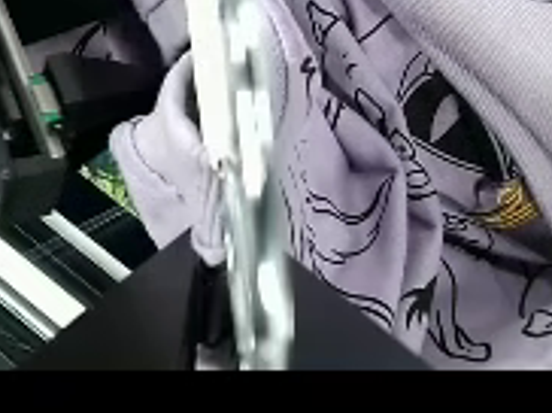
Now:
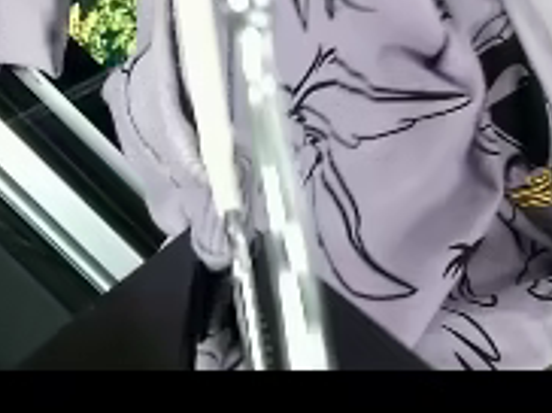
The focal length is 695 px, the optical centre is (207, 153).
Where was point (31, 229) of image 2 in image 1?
[34, 334]
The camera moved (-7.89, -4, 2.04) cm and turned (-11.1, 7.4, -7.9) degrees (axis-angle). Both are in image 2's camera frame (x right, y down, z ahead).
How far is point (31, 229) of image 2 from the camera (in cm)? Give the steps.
In image 1: (34, 334)
Lens distortion: small
Without the rotation = (34, 334) rotated by (11.1, -7.4, 7.9) degrees = (-73, 169)
Parallax in x = -73 - 31 = -104 px
Pixels from centre = -73 - 207 = -280 px
Depth = (focal length × move right - pixels from centre × move ahead) / parallax = (695 × (-7.89) - (-280) × 2.04) / (-104) = (-5483.55 - (-571.2)) / (-104) = -4912.35 / (-104) = 47.2 cm
